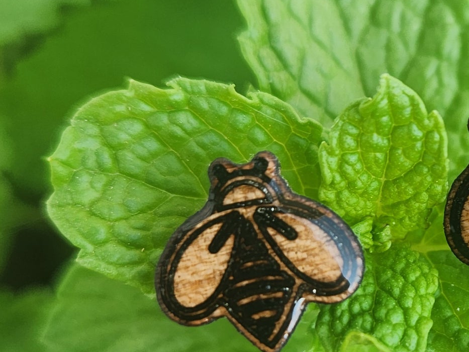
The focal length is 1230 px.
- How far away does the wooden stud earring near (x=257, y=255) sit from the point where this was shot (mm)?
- 71mm.
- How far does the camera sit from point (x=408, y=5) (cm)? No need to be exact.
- 9cm.
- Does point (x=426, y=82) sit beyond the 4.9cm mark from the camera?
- Yes.
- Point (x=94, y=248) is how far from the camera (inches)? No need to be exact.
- 3in.
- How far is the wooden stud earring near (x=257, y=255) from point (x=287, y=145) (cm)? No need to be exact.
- 1cm.
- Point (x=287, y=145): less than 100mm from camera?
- Yes.
